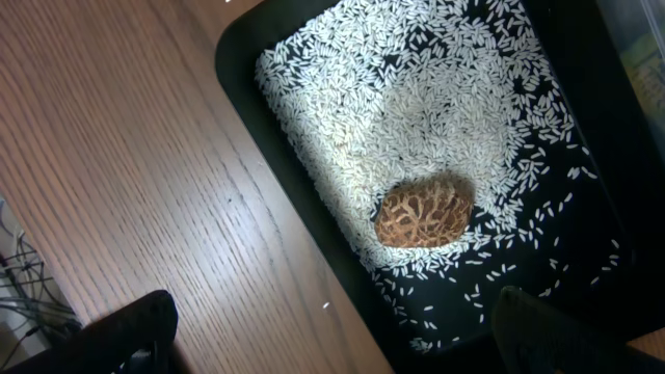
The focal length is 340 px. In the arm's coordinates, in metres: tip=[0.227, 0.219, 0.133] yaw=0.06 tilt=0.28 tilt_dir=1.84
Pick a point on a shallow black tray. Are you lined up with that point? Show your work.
Shallow black tray: pixel (621, 308)
Where the gripper would land: (345, 201)
Offset right in the image ≈ 0.185 m
Offset up in the image ≈ -0.065 m
Image right, in the arm's axes = (cos(yaw), sin(yaw)) = (cos(0.06), sin(0.06)) = (0.998, 0.060)
Image up, in the arm's axes = (-sin(yaw), cos(yaw)) = (-0.060, 0.998)
Move = offset right × image right + offset up × image up = 0.185 × (0.998, 0.060) + (-0.065) × (-0.060, 0.998) = (0.189, -0.054) m
Goal = tip + move = (0.227, 0.219) + (0.189, -0.054) = (0.416, 0.165) m
Distance to move = √(0.189² + (-0.054)²) = 0.197 m
Lined up (within 0.02 m)? 0.197 ≥ 0.02, so no
